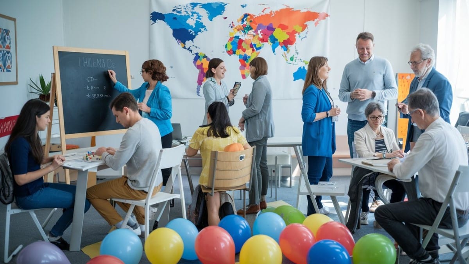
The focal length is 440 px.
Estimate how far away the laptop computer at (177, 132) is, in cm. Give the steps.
Edge pixels: (176, 123), (178, 140)
True span ≈ 19.9 cm
Span in the image = sqrt((178 - 176)^2 + (140 - 123)^2) = 17 px
Depth = focal length * true span / span in the image = 440 * 19.9 / 17 = 515.1 cm
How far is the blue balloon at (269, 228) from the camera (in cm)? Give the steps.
Edge pixels: (255, 218), (285, 227)
True span ≈ 21.5 cm
Span in the image = sqrt((285 - 255)^2 + (227 - 218)^2) = 31 px
Depth = focal length * true span / span in the image = 440 * 21.5 / 31 = 305.2 cm
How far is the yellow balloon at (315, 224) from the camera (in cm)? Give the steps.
Edge pixels: (310, 230), (328, 216)
True span ≈ 16.2 cm
Span in the image = sqrt((328 - 310)^2 + (230 - 216)^2) = 23 px
Depth = focal length * true span / span in the image = 440 * 16.2 / 23 = 309.9 cm
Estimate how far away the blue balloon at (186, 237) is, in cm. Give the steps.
Edge pixels: (176, 218), (196, 260)
True span ≈ 31.1 cm
Span in the image = sqrt((196 - 176)^2 + (260 - 218)^2) = 47 px
Depth = focal length * true span / span in the image = 440 * 31.1 / 47 = 291.1 cm
